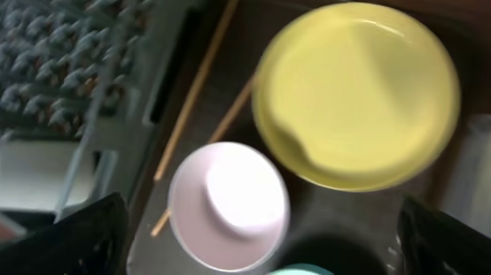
the glossy yellow plate, width Answer: 200 mm.
What's the z-distance of the glossy yellow plate from the camera? Answer: 296 mm.
